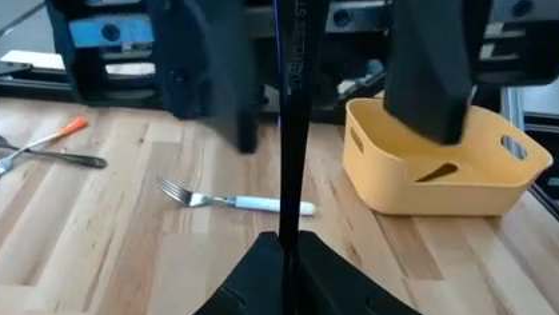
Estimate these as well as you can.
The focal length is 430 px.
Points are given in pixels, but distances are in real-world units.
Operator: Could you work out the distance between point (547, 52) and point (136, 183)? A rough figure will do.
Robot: 395 millimetres
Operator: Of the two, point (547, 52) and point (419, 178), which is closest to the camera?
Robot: point (547, 52)
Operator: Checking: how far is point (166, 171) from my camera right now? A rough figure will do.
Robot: 489 millimetres
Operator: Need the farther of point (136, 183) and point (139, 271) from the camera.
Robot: point (136, 183)
